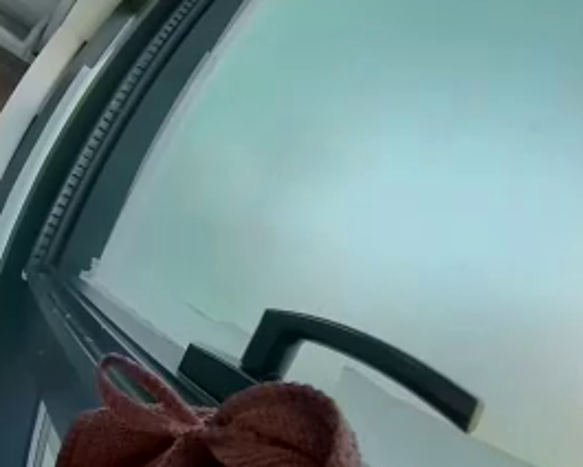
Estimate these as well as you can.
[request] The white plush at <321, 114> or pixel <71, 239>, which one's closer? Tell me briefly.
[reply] I don't see the white plush anywhere in the frame.
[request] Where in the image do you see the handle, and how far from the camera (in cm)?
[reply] <370, 346>, 12.9 cm
